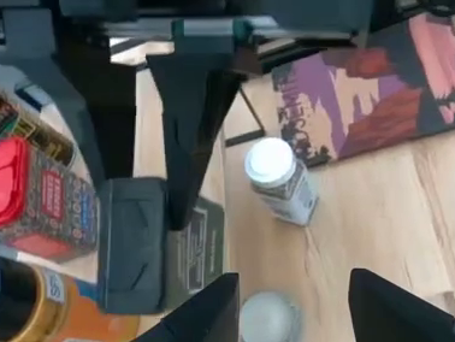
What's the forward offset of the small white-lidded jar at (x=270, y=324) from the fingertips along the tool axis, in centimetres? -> 21.1
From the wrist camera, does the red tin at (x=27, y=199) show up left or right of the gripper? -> left
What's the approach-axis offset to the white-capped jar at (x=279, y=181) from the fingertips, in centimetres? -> 22.8
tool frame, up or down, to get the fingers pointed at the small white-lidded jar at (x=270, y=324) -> down
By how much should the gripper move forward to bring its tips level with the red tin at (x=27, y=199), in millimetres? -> 145
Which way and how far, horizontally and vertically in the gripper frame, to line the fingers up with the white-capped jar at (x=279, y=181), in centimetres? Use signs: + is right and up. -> [0.2, -2.7]
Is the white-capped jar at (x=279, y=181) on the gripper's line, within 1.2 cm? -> nope
